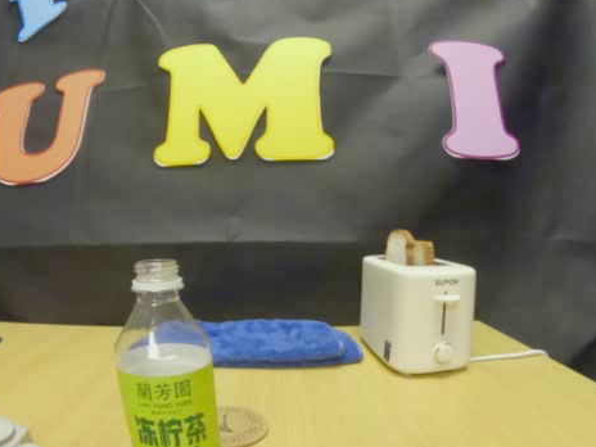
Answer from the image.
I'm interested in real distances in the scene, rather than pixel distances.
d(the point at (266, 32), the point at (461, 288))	70 cm.
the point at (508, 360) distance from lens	53 cm.
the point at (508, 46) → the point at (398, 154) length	40 cm.
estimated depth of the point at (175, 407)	20 cm.
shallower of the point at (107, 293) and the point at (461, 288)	The point at (461, 288).
